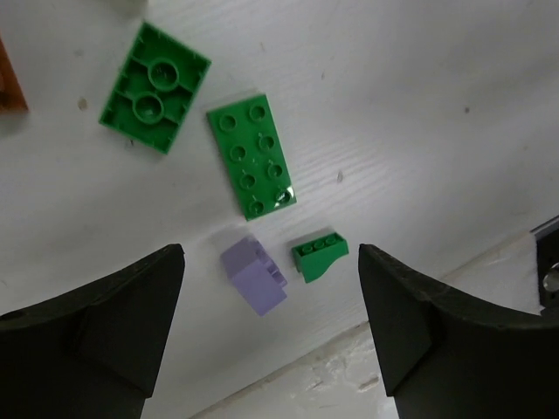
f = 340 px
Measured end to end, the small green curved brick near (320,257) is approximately 0.033m.
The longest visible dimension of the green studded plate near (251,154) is 0.062m.
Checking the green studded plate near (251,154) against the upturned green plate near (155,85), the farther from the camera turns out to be the green studded plate.
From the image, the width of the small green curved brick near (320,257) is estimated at 0.020m.
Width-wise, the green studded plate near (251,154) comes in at 0.032m.
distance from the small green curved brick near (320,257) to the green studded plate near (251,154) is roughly 0.075m
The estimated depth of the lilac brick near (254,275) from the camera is 0.182m.
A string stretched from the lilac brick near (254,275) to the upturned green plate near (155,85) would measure 0.103m.
